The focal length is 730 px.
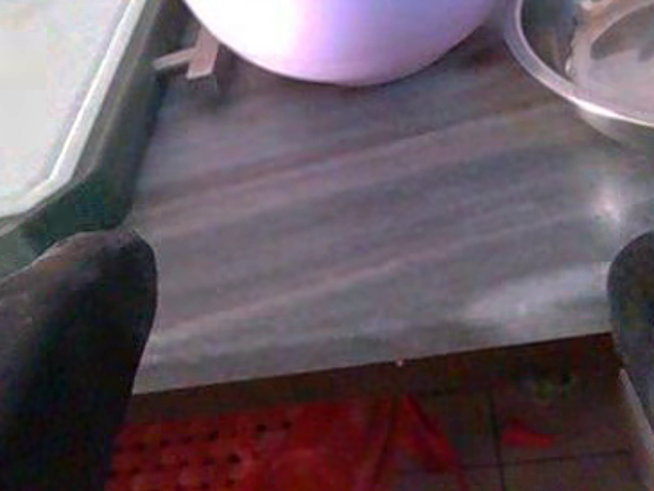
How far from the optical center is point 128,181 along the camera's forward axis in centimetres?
25.9

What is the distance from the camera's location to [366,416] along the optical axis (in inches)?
18.79

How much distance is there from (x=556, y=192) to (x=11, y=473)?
0.584 ft

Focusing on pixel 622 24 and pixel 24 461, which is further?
pixel 622 24

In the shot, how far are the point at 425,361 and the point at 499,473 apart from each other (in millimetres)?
719

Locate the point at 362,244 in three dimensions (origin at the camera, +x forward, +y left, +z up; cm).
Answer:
(21.7, -1.1, 0.0)

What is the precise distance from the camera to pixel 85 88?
0.930 ft

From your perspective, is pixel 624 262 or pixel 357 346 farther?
pixel 357 346

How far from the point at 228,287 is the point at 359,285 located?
1.63 inches

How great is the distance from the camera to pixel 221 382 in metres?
0.211

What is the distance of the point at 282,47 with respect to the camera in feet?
0.769

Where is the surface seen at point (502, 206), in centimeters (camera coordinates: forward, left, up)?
(21.1, -5.2, 1.1)

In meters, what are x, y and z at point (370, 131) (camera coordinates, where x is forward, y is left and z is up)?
(0.252, -0.015, 0.040)

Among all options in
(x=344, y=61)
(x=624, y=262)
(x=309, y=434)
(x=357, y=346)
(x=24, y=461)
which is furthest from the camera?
(x=309, y=434)

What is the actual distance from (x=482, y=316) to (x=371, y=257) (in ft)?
0.127

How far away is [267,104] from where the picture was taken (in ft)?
0.921

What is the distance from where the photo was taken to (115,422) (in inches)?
3.30

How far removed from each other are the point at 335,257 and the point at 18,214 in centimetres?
10.4

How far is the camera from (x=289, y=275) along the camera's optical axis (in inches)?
8.55

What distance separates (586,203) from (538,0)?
79 millimetres

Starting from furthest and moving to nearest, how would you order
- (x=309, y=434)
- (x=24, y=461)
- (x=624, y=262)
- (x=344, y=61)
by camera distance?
1. (x=309, y=434)
2. (x=344, y=61)
3. (x=624, y=262)
4. (x=24, y=461)

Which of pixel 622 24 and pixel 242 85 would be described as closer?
pixel 622 24

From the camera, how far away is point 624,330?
9.7cm
